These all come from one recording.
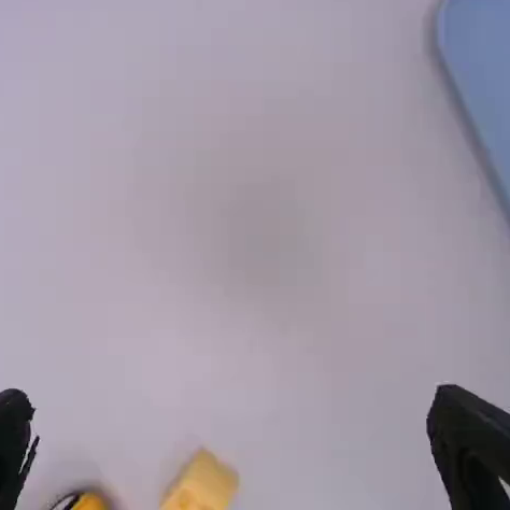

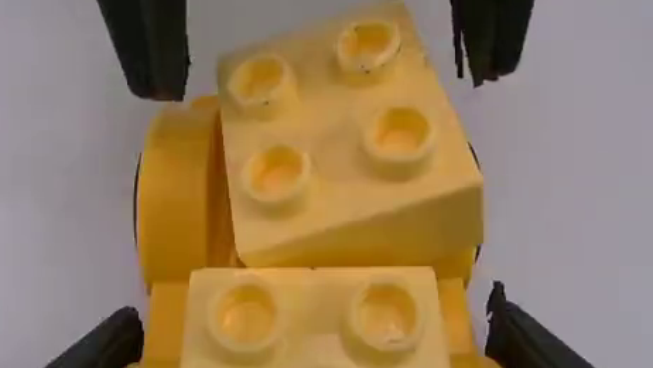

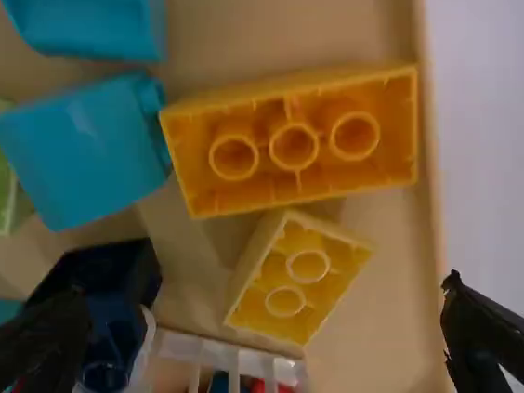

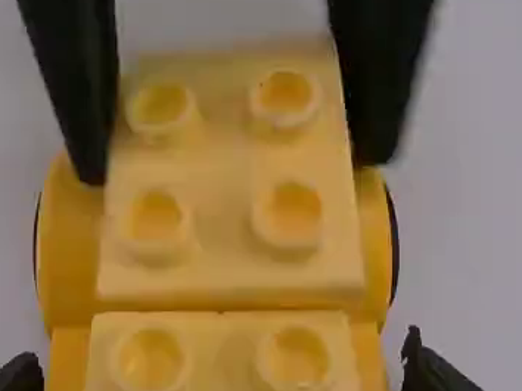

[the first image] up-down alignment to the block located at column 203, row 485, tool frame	Down by 183 mm.
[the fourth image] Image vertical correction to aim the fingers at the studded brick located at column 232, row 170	Up.
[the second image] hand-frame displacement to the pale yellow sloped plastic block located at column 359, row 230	Right by 5 mm / up by 30 mm / back by 11 mm.
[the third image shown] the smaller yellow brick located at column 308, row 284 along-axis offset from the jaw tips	25 mm.
